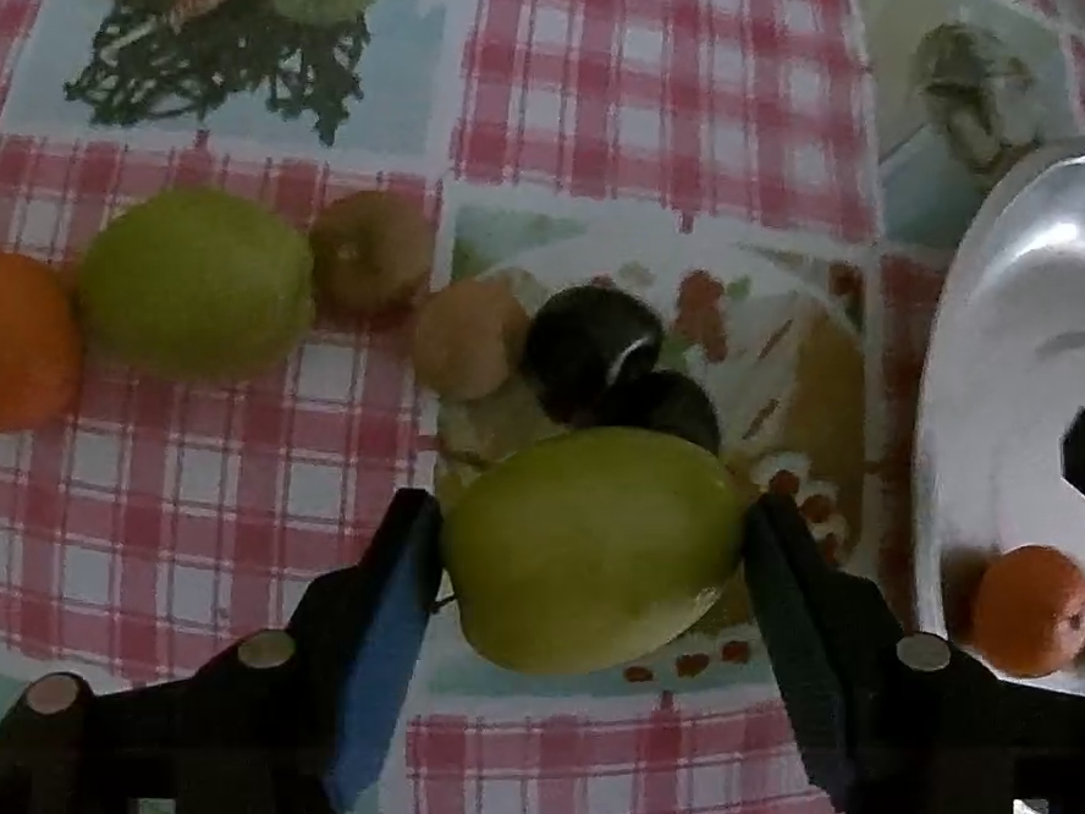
(1) To remove the orange at [11, 333] from the shot by discarding one half, left or right, which half goes?
Options: left | right
Solution: left
(2) Poking the orange at [11, 333] so it drifts toward the green fruit at [588, 548]: right or left side, as the camera sees it?
Options: right | left
Solution: left
(3) If the items were numbered upward starting from the bottom of the picture, which of the orange at [11, 333] or the green fruit at [588, 548] gets the larger number?
Options: the orange | the green fruit
Solution: the orange
(4) Working up from the photo's lower edge, would the orange at [11, 333] be met later than the green fruit at [588, 548]?
Options: yes | no
Solution: yes
